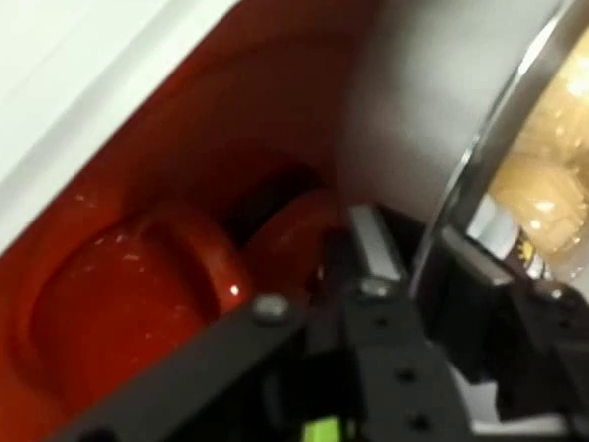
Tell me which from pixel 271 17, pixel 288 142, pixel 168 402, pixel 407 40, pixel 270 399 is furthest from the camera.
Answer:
pixel 288 142

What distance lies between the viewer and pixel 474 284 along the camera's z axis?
13.5 cm

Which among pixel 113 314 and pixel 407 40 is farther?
pixel 113 314

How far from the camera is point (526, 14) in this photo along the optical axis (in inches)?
5.51

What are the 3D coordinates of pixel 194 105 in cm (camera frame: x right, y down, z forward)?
(-3.3, -3.8, 23.7)

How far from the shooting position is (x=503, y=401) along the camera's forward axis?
118mm

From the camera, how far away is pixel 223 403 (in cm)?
10.3

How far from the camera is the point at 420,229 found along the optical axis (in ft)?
0.498

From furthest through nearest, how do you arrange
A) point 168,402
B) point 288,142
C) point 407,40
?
point 288,142
point 407,40
point 168,402

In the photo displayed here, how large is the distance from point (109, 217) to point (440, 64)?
143mm

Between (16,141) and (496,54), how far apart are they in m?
0.107

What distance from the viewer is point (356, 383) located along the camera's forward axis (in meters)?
0.105

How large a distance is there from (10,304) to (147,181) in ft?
0.204

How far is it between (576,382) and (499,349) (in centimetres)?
1.4

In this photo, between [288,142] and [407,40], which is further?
[288,142]

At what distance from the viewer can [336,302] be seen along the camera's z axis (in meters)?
0.132

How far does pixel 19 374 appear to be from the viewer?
263 millimetres

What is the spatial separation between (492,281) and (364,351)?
1.44 inches

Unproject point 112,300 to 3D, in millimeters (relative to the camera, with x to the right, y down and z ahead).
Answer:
(-62, 27, 248)

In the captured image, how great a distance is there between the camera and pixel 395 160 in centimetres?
16.0

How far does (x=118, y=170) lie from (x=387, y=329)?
0.146m

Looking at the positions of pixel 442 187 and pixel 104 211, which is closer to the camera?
pixel 442 187

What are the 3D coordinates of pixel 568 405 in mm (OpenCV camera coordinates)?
(35, 24, 98)
